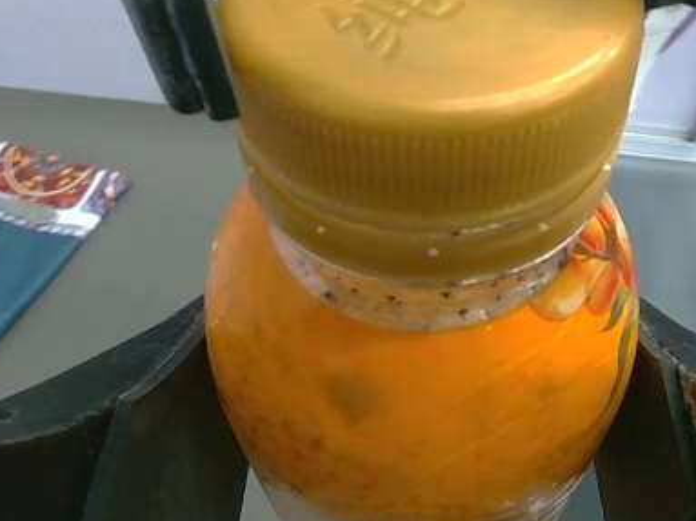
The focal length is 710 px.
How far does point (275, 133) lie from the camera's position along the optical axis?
60mm

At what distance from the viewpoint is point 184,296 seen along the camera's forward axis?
26.30 inches

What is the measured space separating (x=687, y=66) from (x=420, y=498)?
83.7 cm

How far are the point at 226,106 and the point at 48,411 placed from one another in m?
0.043

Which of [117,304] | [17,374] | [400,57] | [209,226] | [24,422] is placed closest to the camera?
[400,57]

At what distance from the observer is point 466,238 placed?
0.214 feet

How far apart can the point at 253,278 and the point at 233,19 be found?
0.038m

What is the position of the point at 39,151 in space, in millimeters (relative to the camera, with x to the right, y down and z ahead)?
(-329, -118, 782)

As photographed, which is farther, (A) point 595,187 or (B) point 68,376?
(B) point 68,376

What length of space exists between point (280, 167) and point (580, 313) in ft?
0.135

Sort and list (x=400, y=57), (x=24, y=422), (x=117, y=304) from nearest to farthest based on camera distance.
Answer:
(x=400, y=57)
(x=24, y=422)
(x=117, y=304)

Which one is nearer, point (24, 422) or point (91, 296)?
point (24, 422)

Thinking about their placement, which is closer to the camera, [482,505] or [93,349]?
[482,505]

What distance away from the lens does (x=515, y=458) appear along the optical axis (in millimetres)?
84

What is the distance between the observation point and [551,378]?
8.2 centimetres

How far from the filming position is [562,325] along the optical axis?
8.2 centimetres

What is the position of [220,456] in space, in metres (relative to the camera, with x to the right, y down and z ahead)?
(-0.019, 0.030, 0.113)

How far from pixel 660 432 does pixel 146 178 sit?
0.730m

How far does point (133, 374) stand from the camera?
9.5cm

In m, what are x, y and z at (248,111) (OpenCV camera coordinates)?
(-0.009, -0.013, 0.061)

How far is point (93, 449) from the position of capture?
0.076 meters

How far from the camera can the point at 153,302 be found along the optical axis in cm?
66.2
